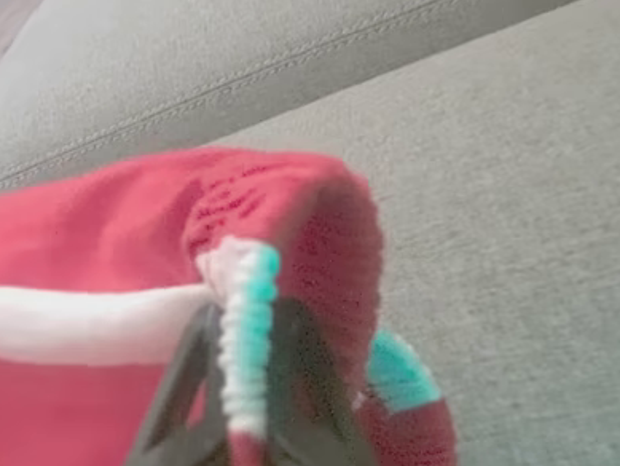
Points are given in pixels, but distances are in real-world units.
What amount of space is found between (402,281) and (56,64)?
19.27 inches

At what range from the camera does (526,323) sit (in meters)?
0.179

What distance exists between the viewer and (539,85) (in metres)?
0.268

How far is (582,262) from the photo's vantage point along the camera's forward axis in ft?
0.617

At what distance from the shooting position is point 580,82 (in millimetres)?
259

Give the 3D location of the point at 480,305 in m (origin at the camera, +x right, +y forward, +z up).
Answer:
(0.040, 0.188, -0.017)

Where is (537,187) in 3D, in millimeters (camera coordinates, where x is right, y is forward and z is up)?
(60, 217, 12)

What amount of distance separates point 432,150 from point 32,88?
43.9 centimetres

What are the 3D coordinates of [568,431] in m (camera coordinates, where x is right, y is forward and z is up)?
(0.049, 0.153, -0.038)

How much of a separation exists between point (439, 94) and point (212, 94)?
254 millimetres

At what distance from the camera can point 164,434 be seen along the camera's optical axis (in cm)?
8.0

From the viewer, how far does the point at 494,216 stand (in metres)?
0.214

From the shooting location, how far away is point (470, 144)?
250 mm

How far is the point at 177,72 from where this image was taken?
537mm

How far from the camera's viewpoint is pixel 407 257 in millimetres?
213

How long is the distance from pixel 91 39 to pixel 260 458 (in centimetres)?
59.4

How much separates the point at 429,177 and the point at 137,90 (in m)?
0.347

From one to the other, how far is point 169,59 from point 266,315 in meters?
0.486
